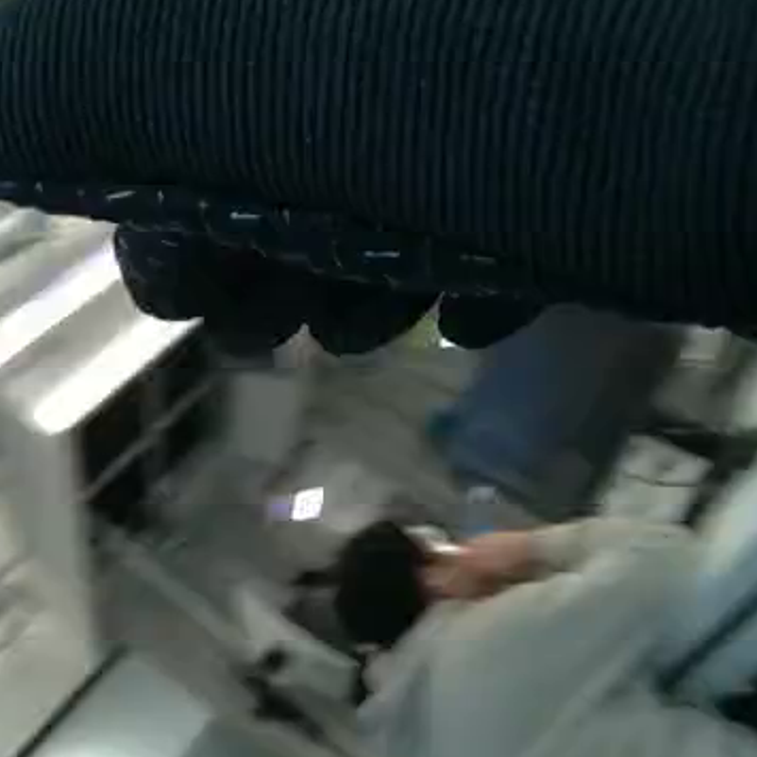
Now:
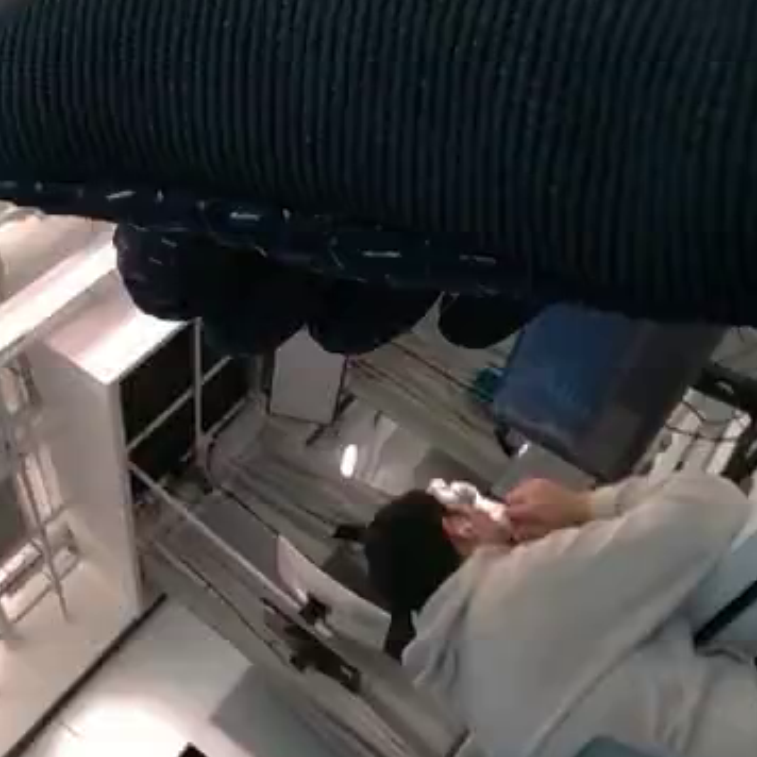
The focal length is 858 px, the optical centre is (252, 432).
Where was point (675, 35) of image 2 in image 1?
on the gripper
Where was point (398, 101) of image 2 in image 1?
on the gripper
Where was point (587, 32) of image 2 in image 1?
on the gripper
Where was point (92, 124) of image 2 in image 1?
on the gripper
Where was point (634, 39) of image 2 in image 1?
on the gripper
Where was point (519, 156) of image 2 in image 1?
on the gripper
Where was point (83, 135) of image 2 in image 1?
on the gripper
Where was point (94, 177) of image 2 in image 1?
on the gripper
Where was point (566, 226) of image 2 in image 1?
on the gripper
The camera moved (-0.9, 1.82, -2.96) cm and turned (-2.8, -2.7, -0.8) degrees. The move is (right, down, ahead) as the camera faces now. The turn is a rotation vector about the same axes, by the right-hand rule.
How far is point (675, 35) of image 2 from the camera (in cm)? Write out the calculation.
Match in image 1: it moves with the camera, so can't triangulate
Depth ≈ 5.5 cm
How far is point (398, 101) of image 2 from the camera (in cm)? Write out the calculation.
Match in image 1: it moves with the camera, so can't triangulate
Depth ≈ 6.2 cm
